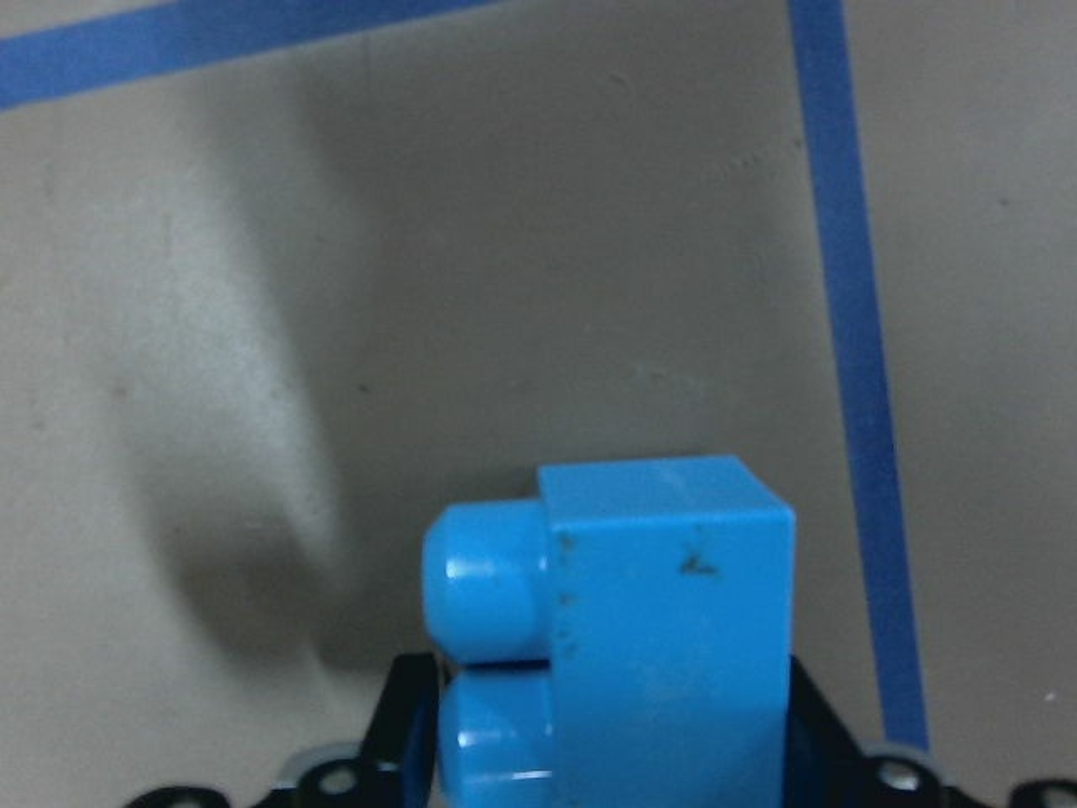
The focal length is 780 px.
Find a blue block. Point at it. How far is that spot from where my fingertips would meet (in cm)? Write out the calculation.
Where the fingertips would meet: pixel (603, 687), depth ≈ 16.0 cm
Blue block: pixel (641, 579), depth ≈ 11.9 cm
Forward = object depth - fingertip depth = 11.9 - 16.0 = -4.1 cm
Right of the fingertips ≈ 0.3 cm
Down from the fingertips ≈ -3.1 cm
Total distance = √(forward² + right² + down²) = √((-4.1)² + 0.3² + (-3.1)²) = 5.1 cm
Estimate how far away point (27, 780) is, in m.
0.147
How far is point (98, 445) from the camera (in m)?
0.136
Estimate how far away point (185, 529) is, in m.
0.141
